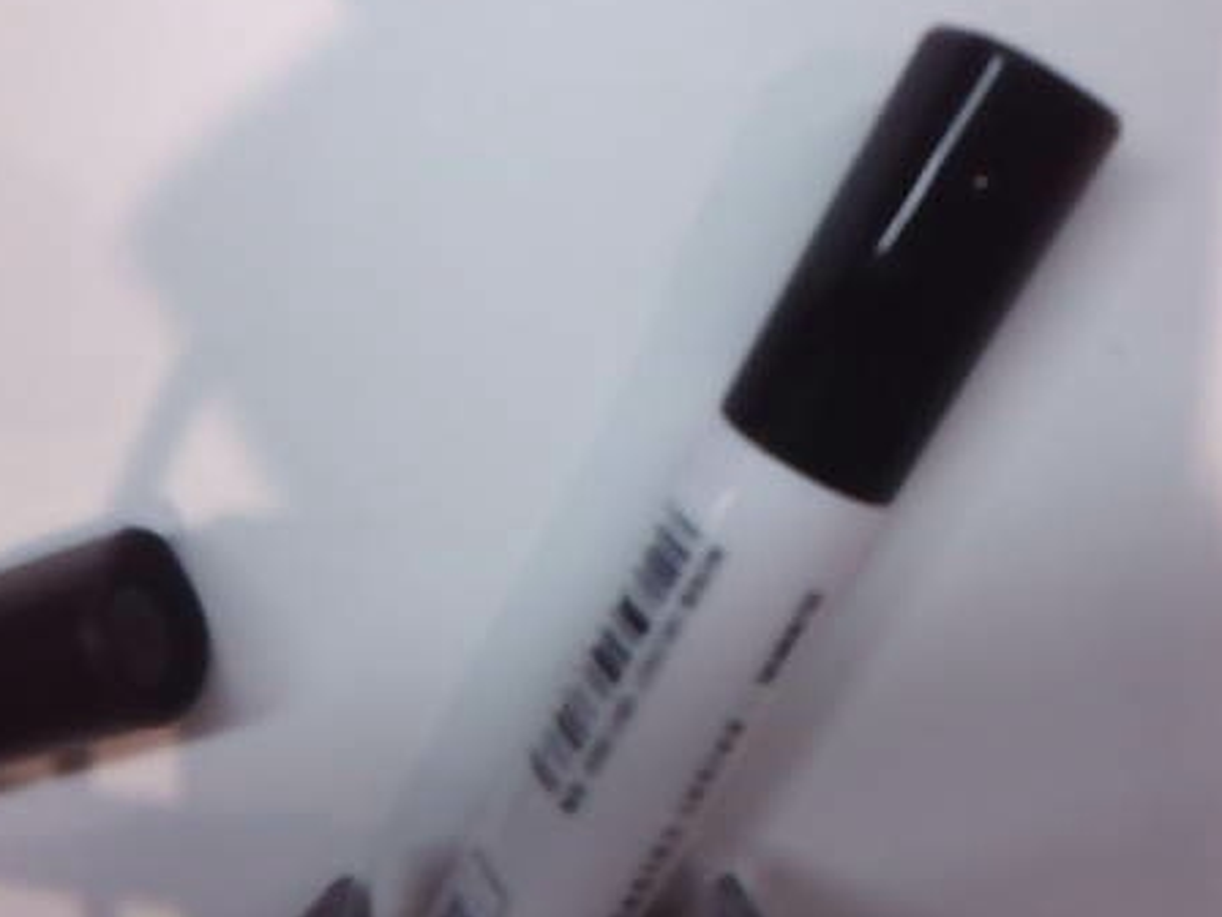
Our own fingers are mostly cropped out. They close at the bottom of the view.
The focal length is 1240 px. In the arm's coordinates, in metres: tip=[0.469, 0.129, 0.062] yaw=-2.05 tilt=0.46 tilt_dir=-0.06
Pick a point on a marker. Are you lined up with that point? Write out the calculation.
Marker: at (980, 151)
Spot straight below the gripper: (538, 877)
Offset right in the picture ≈ 0.030 m
Offset up in the picture ≈ 0.054 m
Picture right, in the arm's axes = (cos(yaw), sin(yaw)) = (cos(-2.05), sin(-2.05)) = (-0.461, -0.887)
Picture up, in the arm's axes = (-sin(yaw), cos(yaw)) = (0.887, -0.461)
Move = offset right × picture right + offset up × picture up = 0.030 × (-0.461, -0.887) + 0.054 × (0.887, -0.461) = (0.034, -0.052) m
New position = tip + move = (0.469, 0.129) + (0.034, -0.052) = (0.503, 0.077) m
Distance to move = √(0.034² + (-0.052)²) = 0.062 m
Lined up (within 0.02 m)? 0.062 ≥ 0.02, so no
